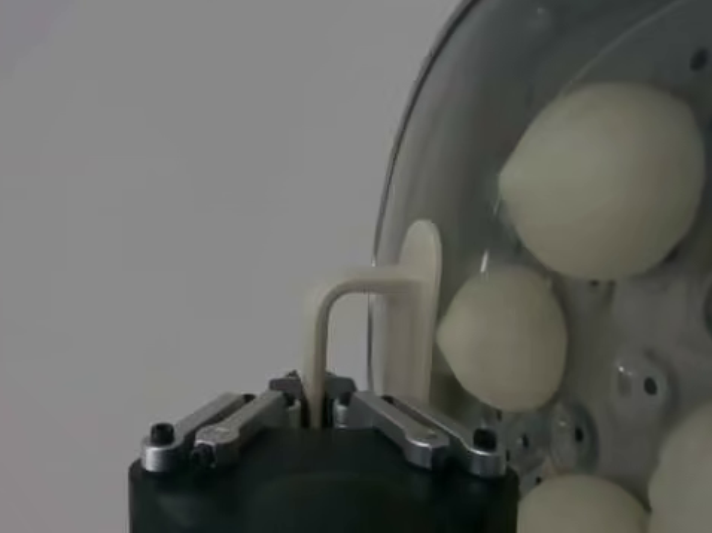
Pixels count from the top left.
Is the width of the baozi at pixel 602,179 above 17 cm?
Nope.
